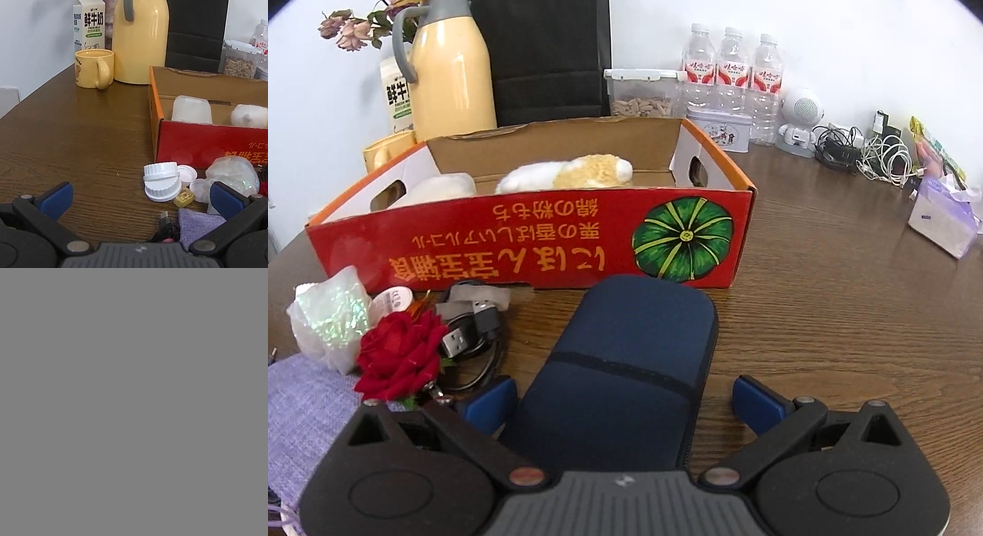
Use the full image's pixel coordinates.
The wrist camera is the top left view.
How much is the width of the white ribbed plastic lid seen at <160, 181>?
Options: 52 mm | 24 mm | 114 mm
24 mm

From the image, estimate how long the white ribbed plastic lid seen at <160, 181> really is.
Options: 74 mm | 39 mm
39 mm

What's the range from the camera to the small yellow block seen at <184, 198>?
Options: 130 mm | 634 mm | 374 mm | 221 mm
221 mm

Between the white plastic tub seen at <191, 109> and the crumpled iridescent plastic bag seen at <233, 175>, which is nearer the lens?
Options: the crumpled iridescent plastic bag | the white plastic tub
the crumpled iridescent plastic bag

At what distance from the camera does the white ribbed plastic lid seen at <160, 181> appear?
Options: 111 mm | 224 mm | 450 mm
224 mm

